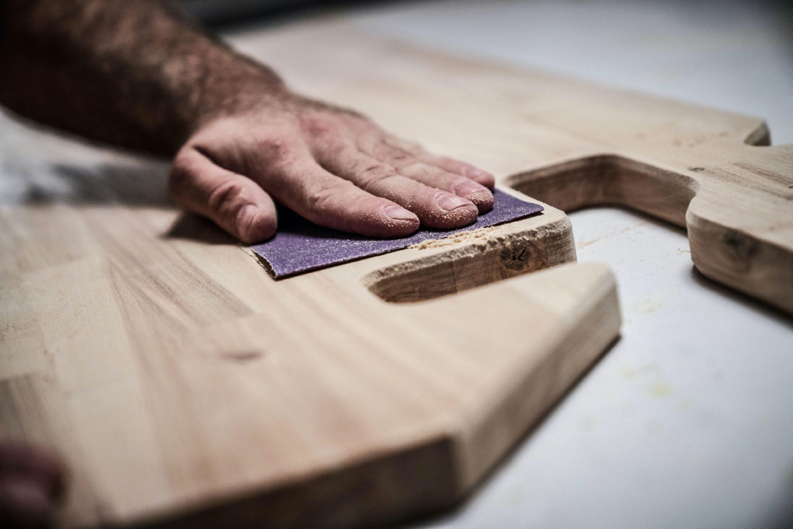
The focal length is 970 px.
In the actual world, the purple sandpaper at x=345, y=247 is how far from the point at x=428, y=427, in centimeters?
12.8 cm
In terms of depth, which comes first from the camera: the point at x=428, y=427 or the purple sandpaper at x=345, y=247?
the point at x=428, y=427
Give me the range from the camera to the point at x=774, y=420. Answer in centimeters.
34.9 cm
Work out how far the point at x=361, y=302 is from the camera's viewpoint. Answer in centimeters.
39.3 cm
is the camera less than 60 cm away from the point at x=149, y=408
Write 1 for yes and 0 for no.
1
